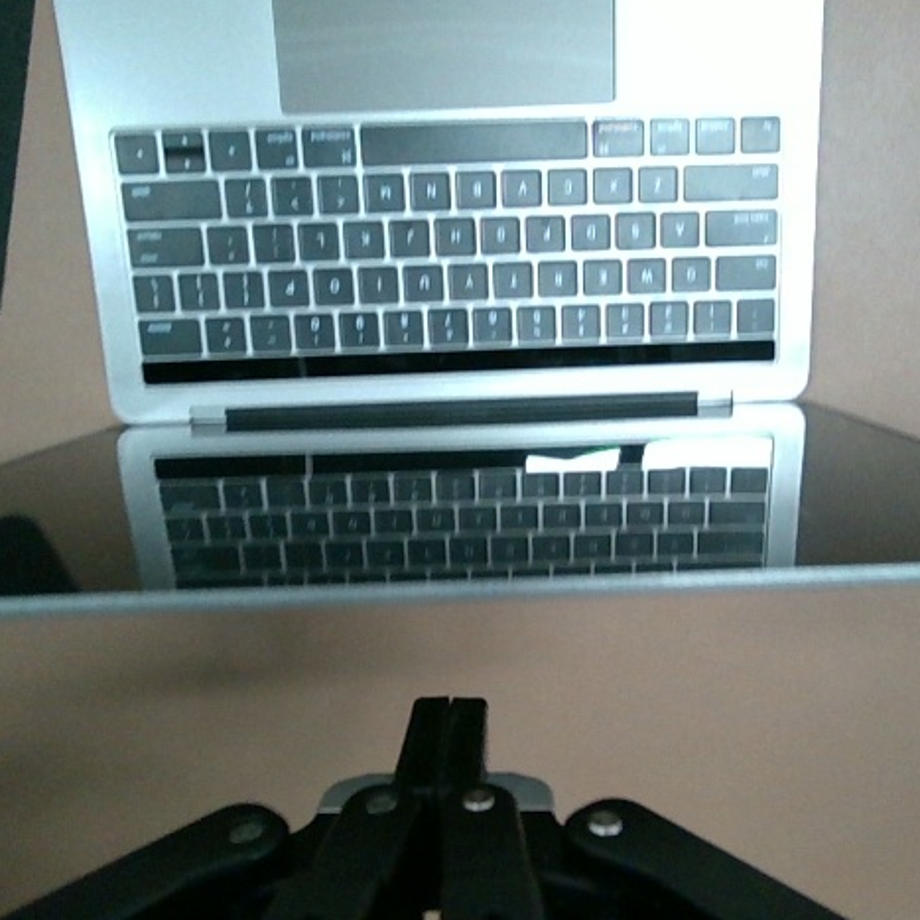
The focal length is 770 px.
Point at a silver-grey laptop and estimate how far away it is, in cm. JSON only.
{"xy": [416, 192], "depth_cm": 31.2}
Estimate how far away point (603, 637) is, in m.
0.360
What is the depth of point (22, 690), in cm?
35.9
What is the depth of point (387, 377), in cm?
32.8
